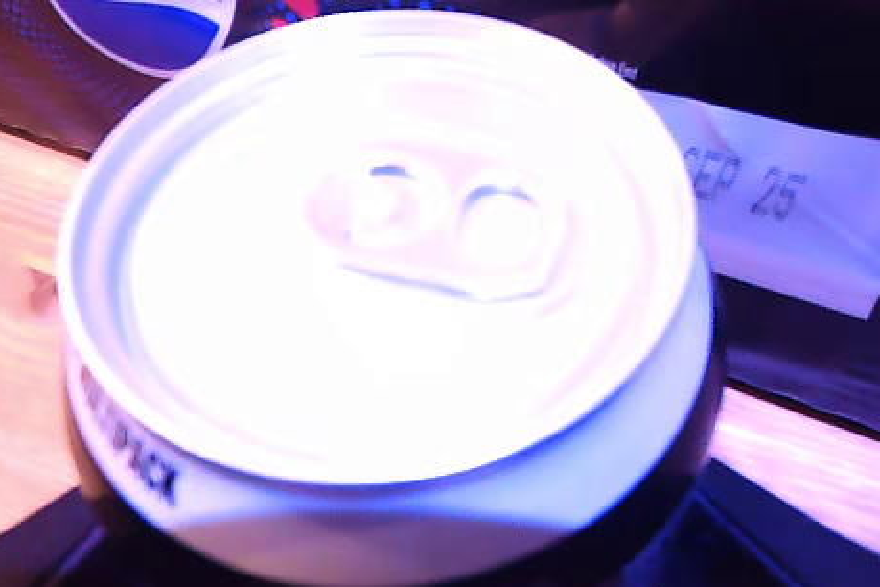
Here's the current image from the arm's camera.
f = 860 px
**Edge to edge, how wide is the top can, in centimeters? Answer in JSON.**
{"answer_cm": 6.0}

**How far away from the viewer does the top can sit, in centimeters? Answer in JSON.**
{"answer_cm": 8.6}

